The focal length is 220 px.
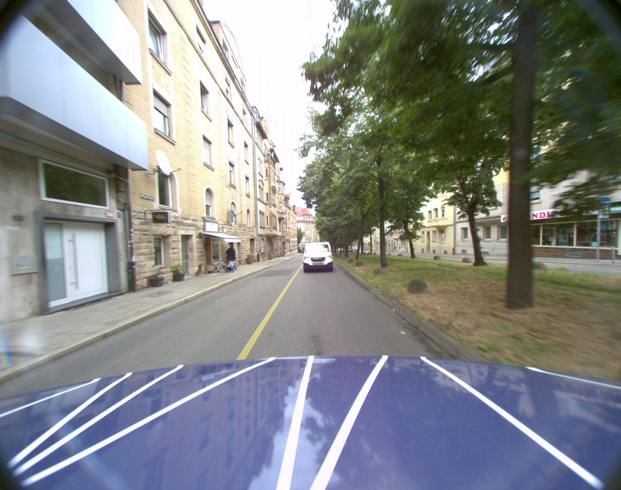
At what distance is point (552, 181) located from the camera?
2475 millimetres

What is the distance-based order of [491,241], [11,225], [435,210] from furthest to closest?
[435,210], [491,241], [11,225]

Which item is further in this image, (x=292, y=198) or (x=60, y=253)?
(x=292, y=198)

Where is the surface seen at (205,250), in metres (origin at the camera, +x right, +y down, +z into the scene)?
(-6.74, 0.22, 13.85)

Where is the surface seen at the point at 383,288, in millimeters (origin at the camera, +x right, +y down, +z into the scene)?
(2352, 1334, 7110)

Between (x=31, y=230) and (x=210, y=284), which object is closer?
(x=31, y=230)

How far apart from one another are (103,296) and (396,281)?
32.5 feet

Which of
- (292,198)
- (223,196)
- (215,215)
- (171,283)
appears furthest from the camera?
(292,198)

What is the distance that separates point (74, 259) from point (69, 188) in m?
2.77

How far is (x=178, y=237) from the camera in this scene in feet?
34.9

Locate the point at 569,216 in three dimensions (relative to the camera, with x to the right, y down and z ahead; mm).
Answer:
(3986, -471, 3370)

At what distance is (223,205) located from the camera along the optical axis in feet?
52.4

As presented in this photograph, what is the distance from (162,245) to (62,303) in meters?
4.27

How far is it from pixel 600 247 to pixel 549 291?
15.9m

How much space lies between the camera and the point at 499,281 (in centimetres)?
712

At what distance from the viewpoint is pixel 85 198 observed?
284 inches

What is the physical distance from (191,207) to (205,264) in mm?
3899

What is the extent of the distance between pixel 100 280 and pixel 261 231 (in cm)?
1888

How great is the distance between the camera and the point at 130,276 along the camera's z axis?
764cm

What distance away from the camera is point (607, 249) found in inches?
536

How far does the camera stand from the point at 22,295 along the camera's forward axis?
4.93 meters

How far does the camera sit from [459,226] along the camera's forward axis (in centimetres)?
2803
